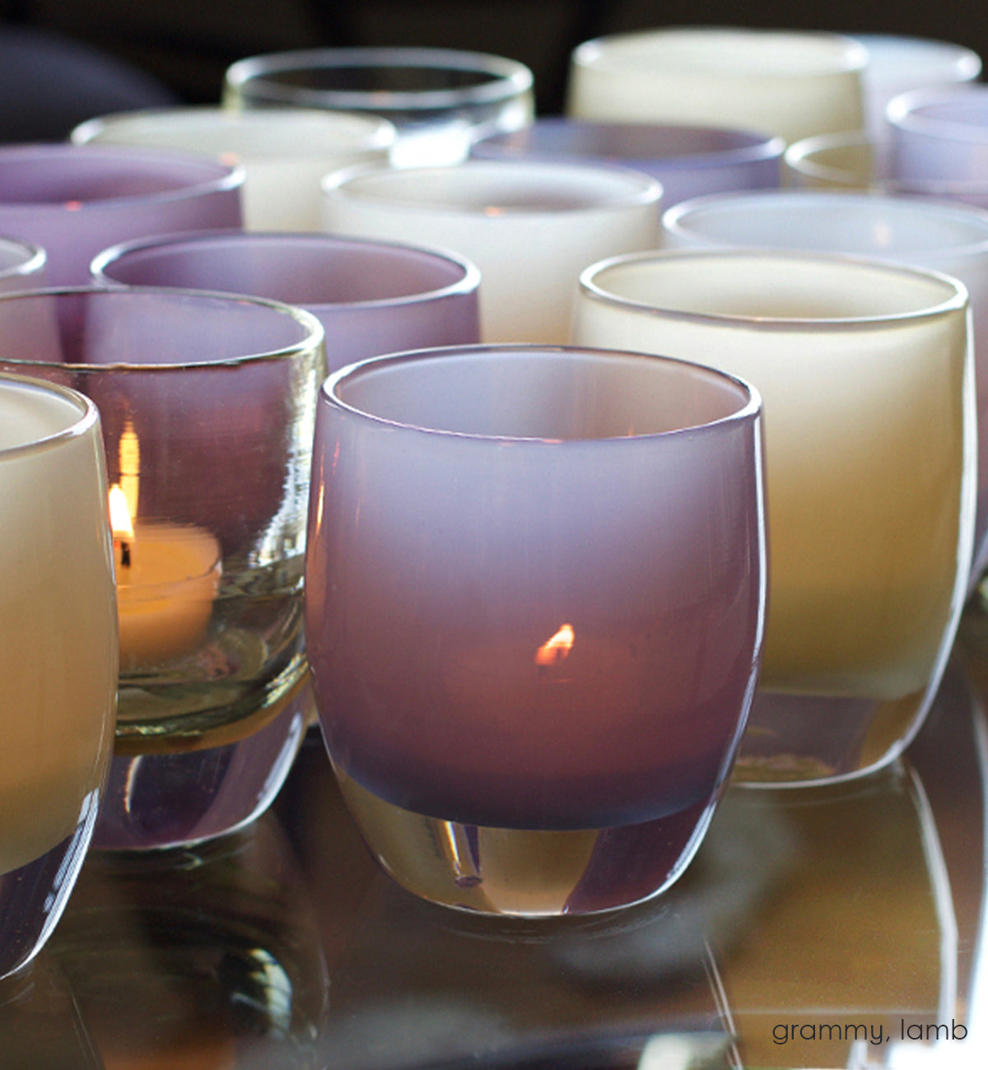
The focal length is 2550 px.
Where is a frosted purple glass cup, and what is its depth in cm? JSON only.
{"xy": [532, 616], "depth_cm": 39.6}
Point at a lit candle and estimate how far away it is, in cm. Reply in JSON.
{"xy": [160, 585], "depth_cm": 42.5}
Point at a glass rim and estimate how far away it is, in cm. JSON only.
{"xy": [538, 352], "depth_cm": 44.5}
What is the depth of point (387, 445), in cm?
40.0
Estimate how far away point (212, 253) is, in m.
0.52
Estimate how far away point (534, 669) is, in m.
0.40
